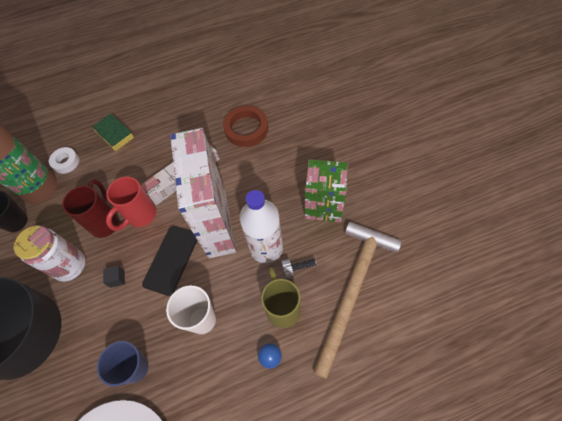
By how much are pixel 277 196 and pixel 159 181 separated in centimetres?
26.3

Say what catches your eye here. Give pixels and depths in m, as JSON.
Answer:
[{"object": "phone", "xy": [170, 261], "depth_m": 0.818}, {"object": "cup", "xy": [190, 310], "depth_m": 0.760}, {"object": "box", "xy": [201, 193], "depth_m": 0.636}]

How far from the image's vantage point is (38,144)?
0.991m

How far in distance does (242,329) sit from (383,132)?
0.554 metres

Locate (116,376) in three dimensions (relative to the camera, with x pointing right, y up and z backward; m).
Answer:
(-0.290, -0.293, -0.701)

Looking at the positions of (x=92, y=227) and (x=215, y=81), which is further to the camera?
(x=215, y=81)

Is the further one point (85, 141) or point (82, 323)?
point (85, 141)

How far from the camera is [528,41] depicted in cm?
106.1

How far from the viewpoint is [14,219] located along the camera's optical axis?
848 mm

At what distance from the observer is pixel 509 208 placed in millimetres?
841

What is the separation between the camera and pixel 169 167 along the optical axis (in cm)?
89.1

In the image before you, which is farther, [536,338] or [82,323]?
[82,323]

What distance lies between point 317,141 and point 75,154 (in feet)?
1.893

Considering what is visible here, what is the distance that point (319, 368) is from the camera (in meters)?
0.694

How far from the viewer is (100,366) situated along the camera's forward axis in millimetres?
672

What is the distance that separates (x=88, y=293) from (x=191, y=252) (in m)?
0.221

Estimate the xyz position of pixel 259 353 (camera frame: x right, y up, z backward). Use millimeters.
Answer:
(-38, -253, -701)

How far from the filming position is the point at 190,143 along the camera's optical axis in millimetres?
683
